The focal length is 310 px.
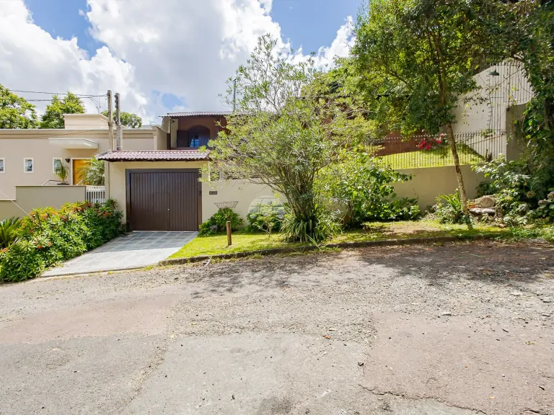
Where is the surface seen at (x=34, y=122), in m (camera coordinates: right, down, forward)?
(-21.50, -7.53, 27.13)

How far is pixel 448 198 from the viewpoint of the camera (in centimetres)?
993

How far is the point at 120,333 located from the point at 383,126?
30.8 feet

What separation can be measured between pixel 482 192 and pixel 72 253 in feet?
40.6

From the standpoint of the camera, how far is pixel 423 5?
292 inches

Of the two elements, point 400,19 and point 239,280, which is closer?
point 239,280

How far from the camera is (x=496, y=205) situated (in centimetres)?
888

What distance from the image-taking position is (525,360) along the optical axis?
94.4 inches

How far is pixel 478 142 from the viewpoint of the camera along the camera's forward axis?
12806mm

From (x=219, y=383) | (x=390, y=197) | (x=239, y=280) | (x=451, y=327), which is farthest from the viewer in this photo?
(x=390, y=197)

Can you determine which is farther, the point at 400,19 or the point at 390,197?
the point at 390,197

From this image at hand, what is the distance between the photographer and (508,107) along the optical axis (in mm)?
11316

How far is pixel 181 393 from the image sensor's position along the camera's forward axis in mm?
2263

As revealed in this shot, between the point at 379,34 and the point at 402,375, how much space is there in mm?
8206

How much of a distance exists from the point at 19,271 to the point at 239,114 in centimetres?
593

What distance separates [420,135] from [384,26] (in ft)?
15.5

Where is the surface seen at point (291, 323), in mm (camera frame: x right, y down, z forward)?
(150, 1213, 3273)

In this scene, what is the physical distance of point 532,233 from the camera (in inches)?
275

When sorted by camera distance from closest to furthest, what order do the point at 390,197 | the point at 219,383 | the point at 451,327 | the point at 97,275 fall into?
1. the point at 219,383
2. the point at 451,327
3. the point at 97,275
4. the point at 390,197

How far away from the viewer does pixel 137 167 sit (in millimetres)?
10997

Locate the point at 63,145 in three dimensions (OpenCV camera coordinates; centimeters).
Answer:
(-1139, -329, 1636)

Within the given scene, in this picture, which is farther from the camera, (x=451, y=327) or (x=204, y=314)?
(x=204, y=314)

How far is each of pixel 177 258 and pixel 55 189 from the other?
666 cm
